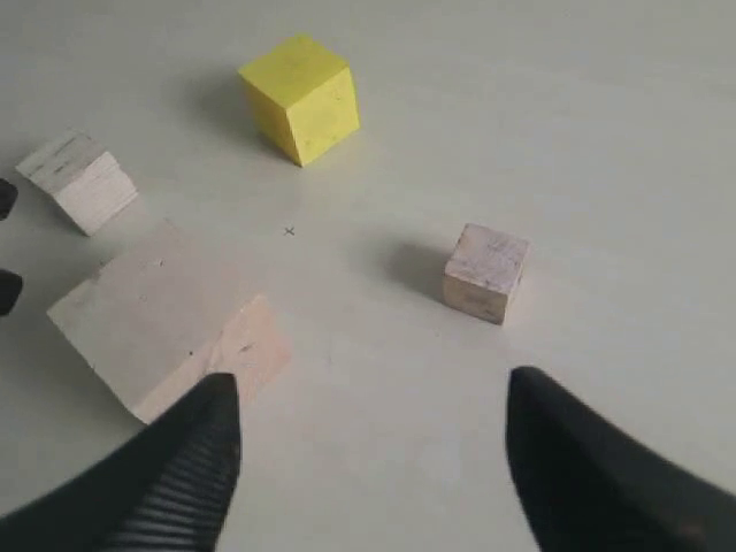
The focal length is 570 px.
<question>If the smallest cube at <484, 267>'s image x-coordinate (increasing rightward) were mistakenly reported using the large block at <169, 315>'s, would the value be too small or too large?
(A) too large
(B) too small</question>
<answer>B</answer>
<question>Which way should the camera pan to push the smallest cube at <484, 267> out of the frame as quickly as possible: left or right?
(A) right
(B) left</question>
<answer>B</answer>
<question>If this photo were rotated a quarter turn clockwise, would the yellow cube at <300, 89> end up above or below the large block at <169, 315>?
(A) above
(B) below</question>
<answer>B</answer>
<question>To measure how far the yellow cube at <300, 89> is from the gripper, holding the tape's zero end at the yellow cube at <300, 89>, which way would the tape run as seen from the camera, right or left?
(A) left
(B) right</question>
<answer>B</answer>
